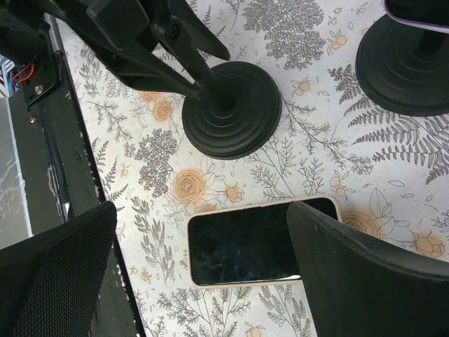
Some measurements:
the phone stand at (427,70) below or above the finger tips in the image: above
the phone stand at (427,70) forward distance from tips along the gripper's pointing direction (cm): 14.9
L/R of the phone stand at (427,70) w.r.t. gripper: right
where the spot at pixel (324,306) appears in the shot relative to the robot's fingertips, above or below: below
